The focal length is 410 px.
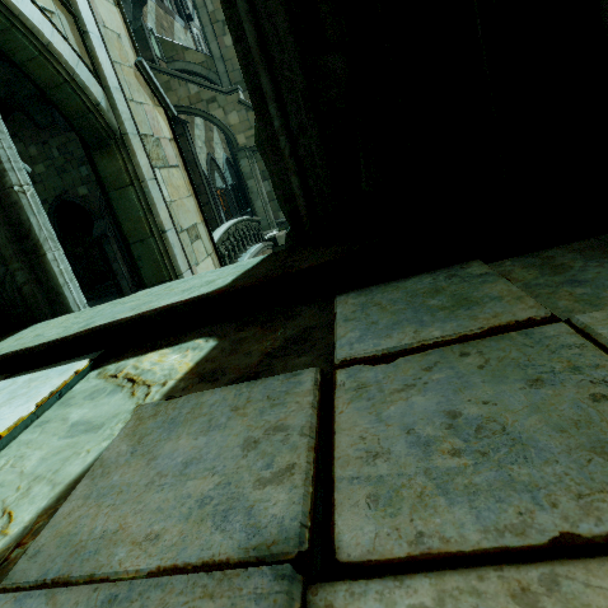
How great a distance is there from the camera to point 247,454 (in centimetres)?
117

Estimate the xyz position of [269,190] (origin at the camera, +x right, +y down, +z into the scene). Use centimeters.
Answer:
(-235, -742, 2599)

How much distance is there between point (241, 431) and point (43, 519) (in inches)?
29.1

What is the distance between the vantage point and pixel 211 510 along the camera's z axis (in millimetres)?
1006

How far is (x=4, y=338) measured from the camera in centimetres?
342

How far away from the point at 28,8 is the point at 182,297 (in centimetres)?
538

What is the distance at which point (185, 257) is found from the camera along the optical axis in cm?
790

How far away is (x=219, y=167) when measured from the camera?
95.8ft

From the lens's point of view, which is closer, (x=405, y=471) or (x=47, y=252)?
(x=405, y=471)

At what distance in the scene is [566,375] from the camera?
118 cm

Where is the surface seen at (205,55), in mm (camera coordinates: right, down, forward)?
(-5999, -15018, 23502)

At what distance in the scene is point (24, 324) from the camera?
379 centimetres

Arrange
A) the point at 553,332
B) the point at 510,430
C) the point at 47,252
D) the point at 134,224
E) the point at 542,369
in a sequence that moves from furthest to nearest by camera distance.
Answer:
the point at 134,224 → the point at 47,252 → the point at 553,332 → the point at 542,369 → the point at 510,430

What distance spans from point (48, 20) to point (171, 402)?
6768 millimetres

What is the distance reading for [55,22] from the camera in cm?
565

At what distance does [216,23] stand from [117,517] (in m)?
28.1

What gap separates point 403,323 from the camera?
5.62ft

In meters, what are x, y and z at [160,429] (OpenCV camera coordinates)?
(-0.51, 0.44, 1.44)

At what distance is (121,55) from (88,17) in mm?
1033

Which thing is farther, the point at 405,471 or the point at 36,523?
the point at 36,523

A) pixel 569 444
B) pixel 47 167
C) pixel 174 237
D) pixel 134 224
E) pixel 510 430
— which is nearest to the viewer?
pixel 569 444

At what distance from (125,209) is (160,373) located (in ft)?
19.0

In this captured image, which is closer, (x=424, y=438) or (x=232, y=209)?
(x=424, y=438)
